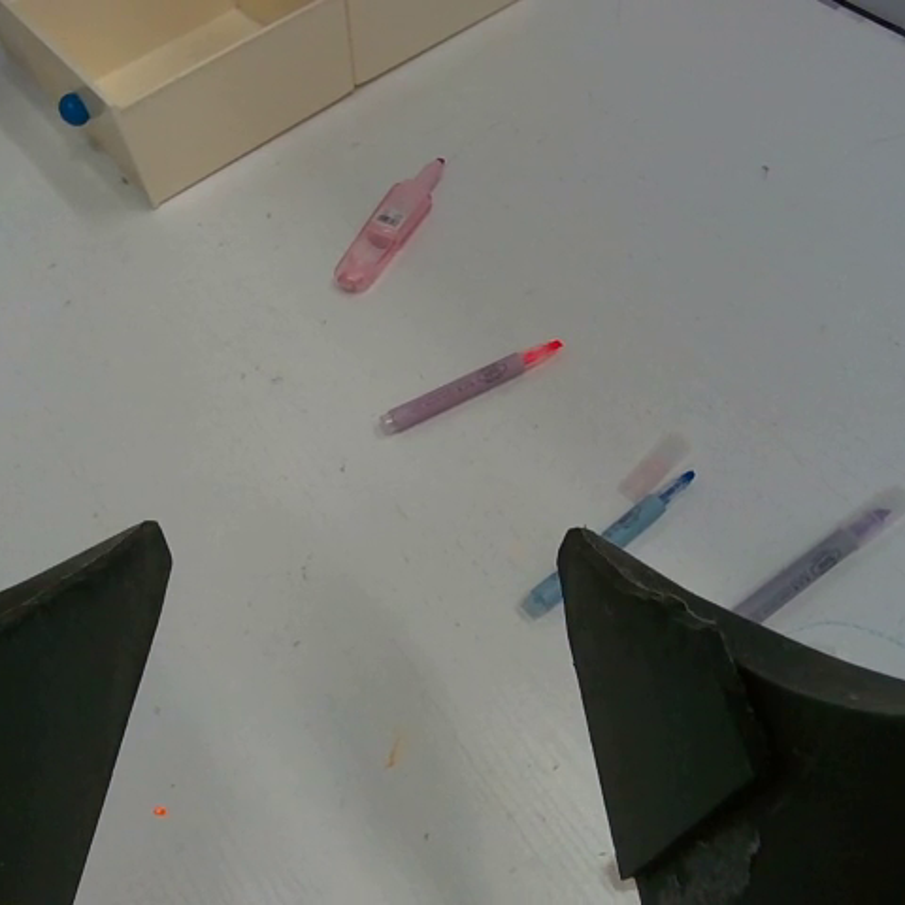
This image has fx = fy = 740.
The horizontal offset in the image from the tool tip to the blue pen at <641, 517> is 4.7 inches to the right.
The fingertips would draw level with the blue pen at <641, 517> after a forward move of 4.5 inches.
